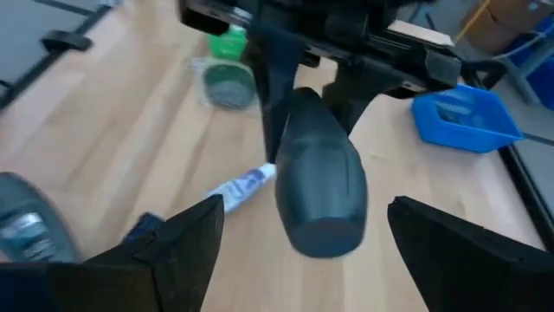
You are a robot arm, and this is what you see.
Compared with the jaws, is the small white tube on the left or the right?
left
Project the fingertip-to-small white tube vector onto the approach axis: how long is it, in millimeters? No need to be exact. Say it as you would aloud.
one hundred eighty-seven millimetres
